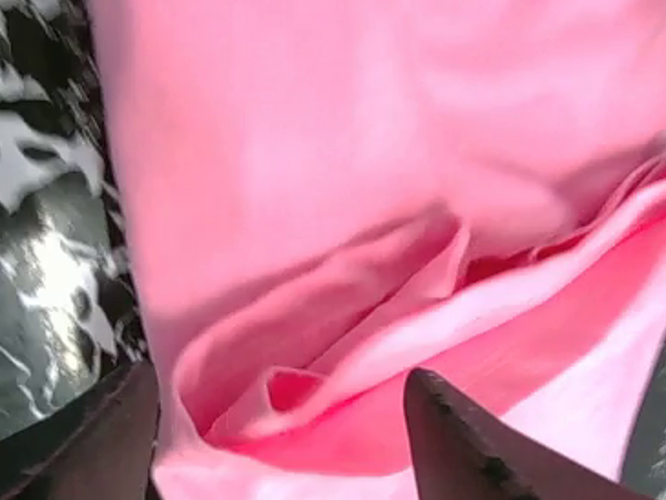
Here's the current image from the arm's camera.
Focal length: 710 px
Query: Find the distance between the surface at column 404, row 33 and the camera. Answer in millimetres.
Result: 194 millimetres
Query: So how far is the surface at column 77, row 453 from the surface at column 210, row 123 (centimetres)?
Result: 9.9 centimetres
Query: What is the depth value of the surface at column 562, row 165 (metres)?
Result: 0.248 metres
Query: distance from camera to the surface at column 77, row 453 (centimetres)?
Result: 8.7 centimetres
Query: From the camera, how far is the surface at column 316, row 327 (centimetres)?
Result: 20.1 centimetres
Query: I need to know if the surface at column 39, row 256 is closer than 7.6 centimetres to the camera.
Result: no
